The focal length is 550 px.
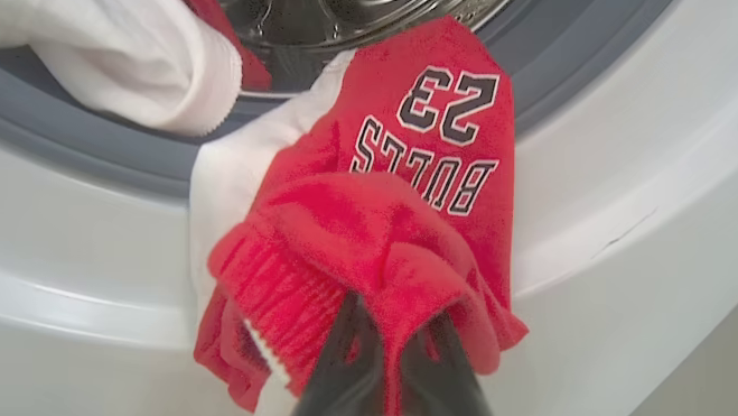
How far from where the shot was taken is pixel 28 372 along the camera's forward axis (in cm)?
27.1

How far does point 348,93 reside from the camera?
9.33 inches

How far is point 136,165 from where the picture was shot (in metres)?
0.23

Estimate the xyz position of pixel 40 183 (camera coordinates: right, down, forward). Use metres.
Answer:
(-0.135, -0.010, 0.229)

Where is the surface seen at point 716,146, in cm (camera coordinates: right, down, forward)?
(15.8, -2.8, 24.4)

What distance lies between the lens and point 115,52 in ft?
0.67

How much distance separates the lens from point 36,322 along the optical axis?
251mm

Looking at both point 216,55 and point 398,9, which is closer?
point 216,55

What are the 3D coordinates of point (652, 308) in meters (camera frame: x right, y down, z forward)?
(0.162, 0.058, 0.304)

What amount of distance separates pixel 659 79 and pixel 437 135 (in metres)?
0.10

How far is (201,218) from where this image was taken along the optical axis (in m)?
0.25

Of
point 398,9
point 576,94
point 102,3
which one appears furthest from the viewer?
point 398,9

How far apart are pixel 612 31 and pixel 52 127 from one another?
0.726 feet

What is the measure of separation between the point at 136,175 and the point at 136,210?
17 mm

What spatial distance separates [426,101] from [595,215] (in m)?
0.11

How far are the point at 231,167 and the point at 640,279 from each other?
21.6cm

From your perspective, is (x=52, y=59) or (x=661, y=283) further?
(x=661, y=283)

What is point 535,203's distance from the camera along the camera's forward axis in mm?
266

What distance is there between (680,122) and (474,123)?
10.0 cm

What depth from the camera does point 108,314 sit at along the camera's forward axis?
26.4 cm

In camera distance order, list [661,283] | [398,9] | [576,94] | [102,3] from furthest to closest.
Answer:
1. [398,9]
2. [661,283]
3. [576,94]
4. [102,3]

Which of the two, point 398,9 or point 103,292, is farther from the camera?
point 398,9

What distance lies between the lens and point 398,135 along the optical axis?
22.8 cm
